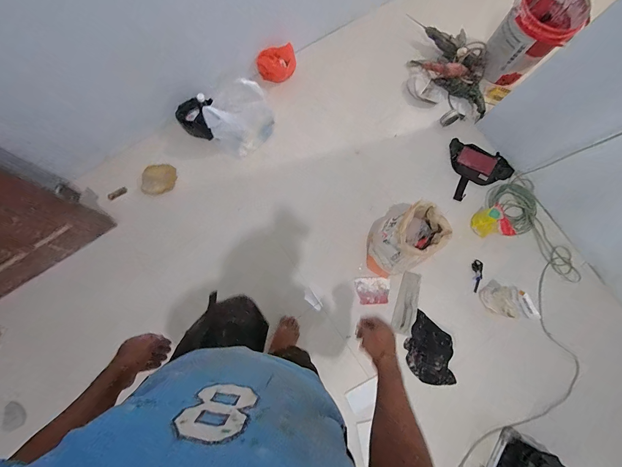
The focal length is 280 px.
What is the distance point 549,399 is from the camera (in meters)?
1.264

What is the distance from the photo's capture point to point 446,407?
1411 mm

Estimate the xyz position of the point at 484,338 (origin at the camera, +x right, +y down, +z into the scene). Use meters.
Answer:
(0.868, 0.527, 1.423)

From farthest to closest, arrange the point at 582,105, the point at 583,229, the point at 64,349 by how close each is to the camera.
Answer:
1. the point at 583,229
2. the point at 64,349
3. the point at 582,105

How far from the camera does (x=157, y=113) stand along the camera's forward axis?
1298 millimetres

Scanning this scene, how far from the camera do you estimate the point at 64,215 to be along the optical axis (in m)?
1.206

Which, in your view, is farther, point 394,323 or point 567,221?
point 567,221

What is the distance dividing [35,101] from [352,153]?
126.6 cm

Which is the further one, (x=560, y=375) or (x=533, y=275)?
(x=533, y=275)

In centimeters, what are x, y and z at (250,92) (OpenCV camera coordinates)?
(-27.0, -63.1, 127.4)

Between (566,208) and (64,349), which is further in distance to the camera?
(566,208)

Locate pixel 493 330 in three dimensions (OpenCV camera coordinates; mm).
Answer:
(899, 478, 1399)

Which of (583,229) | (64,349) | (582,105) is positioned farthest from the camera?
(583,229)

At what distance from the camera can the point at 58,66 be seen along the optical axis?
2.740 ft

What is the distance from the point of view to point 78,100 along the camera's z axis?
39.58 inches

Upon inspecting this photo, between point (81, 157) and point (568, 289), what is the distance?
7.556 ft

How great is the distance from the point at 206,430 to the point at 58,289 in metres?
1.575

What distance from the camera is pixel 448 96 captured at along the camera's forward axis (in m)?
1.544

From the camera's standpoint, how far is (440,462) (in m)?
1.299

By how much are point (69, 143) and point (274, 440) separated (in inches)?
55.64

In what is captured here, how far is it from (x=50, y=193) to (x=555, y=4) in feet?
7.794

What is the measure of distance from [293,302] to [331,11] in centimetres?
153.3

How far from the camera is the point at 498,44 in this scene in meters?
1.396
